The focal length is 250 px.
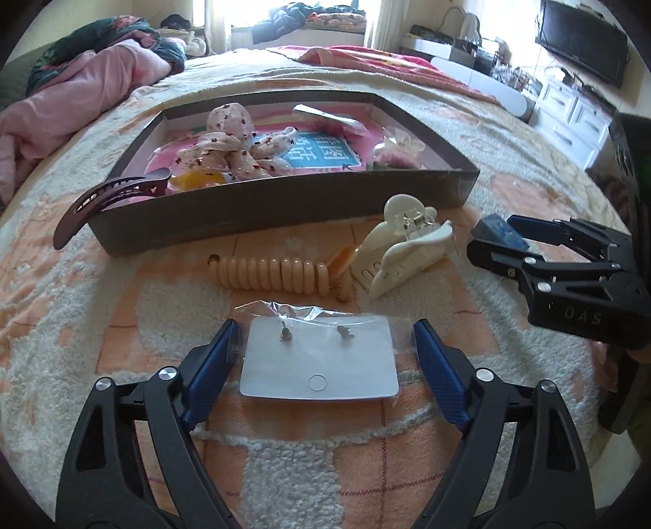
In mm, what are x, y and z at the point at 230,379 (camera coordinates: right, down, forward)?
(-41, 53, 96)

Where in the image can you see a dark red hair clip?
(110, 200)

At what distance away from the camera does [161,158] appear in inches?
8.33

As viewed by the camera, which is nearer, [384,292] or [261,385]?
[261,385]

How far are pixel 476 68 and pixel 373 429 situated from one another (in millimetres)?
2566

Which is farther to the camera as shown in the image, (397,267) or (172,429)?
(397,267)

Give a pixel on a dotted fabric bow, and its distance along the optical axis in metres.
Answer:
[232, 143], 0.157 metres

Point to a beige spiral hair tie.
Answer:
(277, 275)

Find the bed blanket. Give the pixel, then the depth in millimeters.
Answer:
(122, 309), 109 millimeters

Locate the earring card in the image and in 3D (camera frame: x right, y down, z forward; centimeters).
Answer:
(320, 362), at (-0.2, 4.1, 9.5)

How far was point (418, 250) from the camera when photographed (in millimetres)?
124

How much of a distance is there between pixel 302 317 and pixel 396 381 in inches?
1.96

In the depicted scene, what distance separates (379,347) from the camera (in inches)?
3.94

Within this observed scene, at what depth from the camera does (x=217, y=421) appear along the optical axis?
0.269 feet

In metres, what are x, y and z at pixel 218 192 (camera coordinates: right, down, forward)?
(-0.058, -0.037, 0.126)

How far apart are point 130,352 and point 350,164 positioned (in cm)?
22.1

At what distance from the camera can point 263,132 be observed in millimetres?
253

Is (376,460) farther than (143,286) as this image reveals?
No

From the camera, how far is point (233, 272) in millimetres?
120

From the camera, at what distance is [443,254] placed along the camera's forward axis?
14.9 cm

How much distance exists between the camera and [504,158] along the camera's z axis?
0.963ft

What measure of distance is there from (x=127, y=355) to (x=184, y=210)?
0.088m
